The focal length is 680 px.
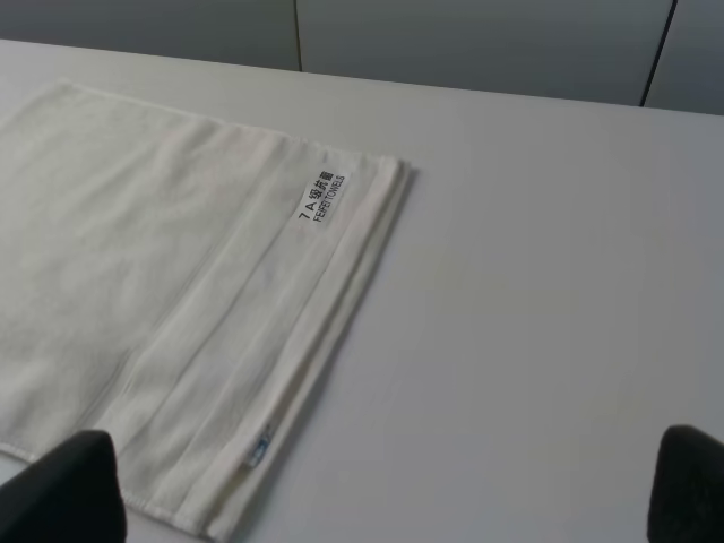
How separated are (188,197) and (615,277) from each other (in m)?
0.333

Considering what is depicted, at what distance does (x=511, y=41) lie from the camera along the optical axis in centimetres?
71.8

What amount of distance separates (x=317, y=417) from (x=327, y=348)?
51mm

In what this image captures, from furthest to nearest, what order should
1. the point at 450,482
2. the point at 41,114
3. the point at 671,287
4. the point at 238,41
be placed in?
the point at 238,41, the point at 41,114, the point at 671,287, the point at 450,482

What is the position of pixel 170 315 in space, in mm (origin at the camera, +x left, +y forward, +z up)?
(131, 470, -26)

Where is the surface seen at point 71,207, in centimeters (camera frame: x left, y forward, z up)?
(22.9, 54.5, 5.5)

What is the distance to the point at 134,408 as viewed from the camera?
0.421 m

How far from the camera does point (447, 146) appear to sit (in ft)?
1.955

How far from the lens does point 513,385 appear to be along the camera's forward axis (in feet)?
1.415

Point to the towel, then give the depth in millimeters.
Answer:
[148, 272], 497 millimeters

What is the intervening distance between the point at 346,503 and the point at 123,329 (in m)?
0.194

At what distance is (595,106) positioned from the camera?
0.632 metres

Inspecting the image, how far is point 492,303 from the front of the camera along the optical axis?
47.6 cm

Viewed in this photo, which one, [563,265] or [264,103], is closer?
[563,265]

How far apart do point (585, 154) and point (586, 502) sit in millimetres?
315

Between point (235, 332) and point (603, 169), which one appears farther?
point (603, 169)

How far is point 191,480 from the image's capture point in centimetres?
38.9

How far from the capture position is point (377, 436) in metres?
0.410
